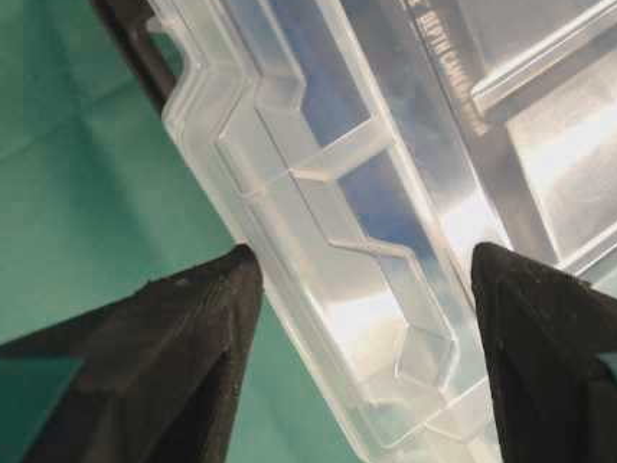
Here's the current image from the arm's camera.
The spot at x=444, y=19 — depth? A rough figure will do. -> 0.27m.
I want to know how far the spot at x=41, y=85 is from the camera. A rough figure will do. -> 0.34m.
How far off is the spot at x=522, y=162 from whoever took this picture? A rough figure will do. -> 0.28m.
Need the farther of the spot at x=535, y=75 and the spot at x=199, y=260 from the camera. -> The spot at x=199, y=260.
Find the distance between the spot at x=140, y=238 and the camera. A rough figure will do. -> 0.36m.
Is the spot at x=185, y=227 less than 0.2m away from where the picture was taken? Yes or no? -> No.
